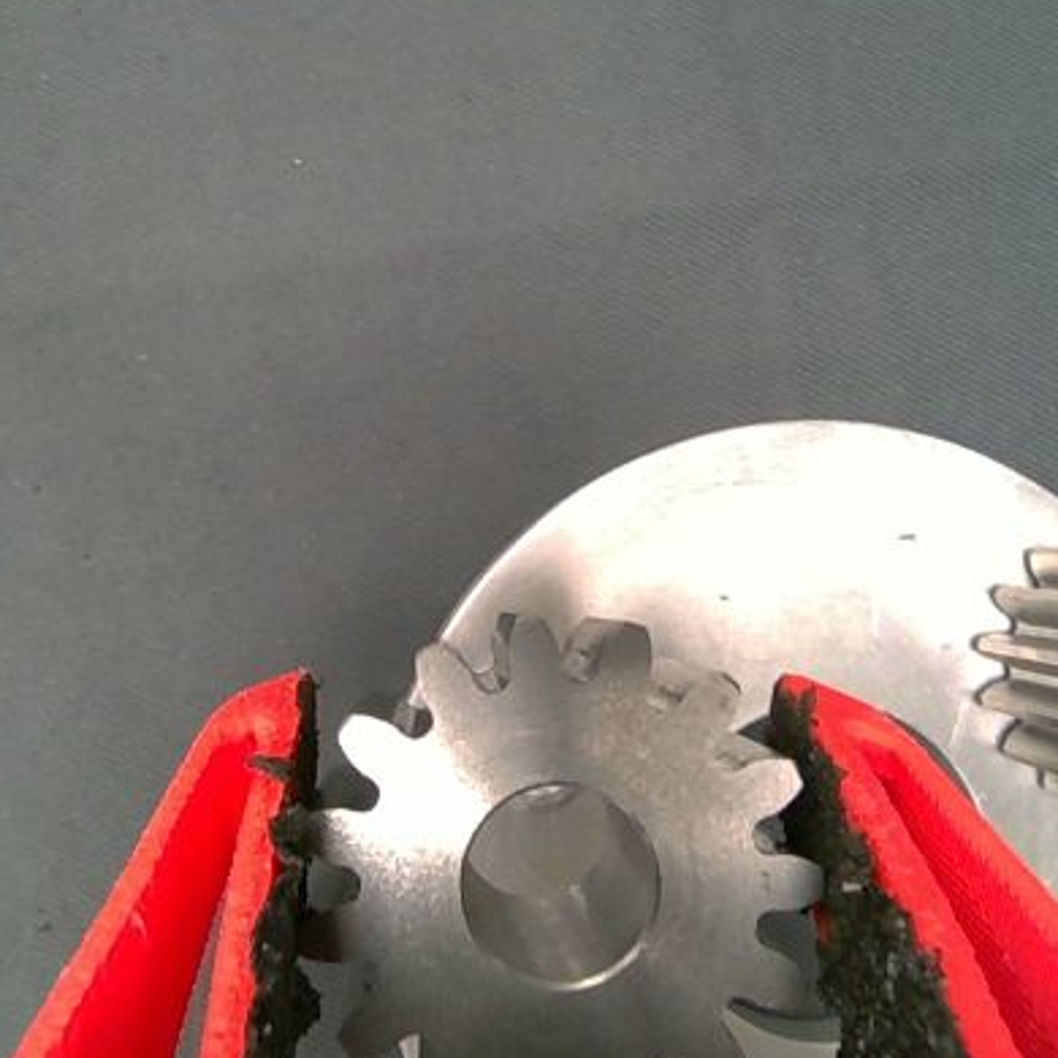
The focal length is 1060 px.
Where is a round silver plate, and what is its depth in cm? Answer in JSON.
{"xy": [836, 552], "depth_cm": 17.0}
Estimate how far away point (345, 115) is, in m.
0.173
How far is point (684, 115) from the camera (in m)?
0.178
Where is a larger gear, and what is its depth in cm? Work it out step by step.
Location: (552, 888)
Edge pixels: (316, 855), (788, 855)
Span in pixels = 788 - 316 = 472 px
Physical span ≈ 3.6 cm
Depth = focal length × physical span / span in pixels = 1060 × 3.6 / 472 = 8.1 cm
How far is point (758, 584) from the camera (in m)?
0.168
